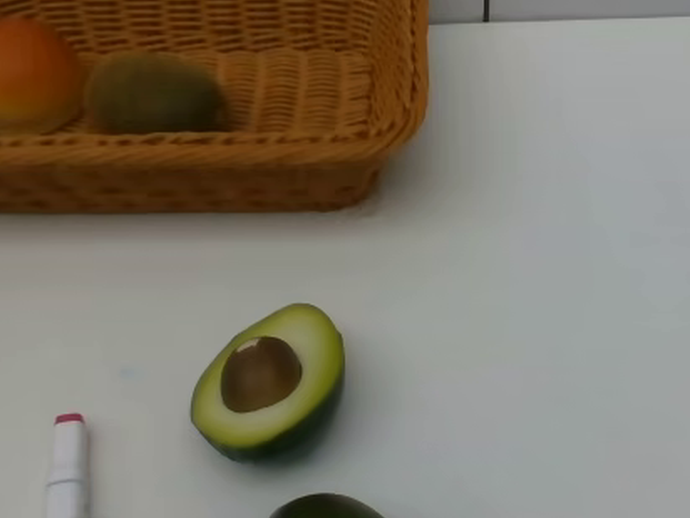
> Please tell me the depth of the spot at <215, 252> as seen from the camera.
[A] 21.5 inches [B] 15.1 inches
[A] 21.5 inches
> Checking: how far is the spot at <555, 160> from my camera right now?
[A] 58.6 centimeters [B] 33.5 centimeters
[A] 58.6 centimeters
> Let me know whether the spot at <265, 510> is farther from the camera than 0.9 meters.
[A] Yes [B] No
[B] No
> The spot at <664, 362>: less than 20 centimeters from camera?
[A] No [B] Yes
[A] No
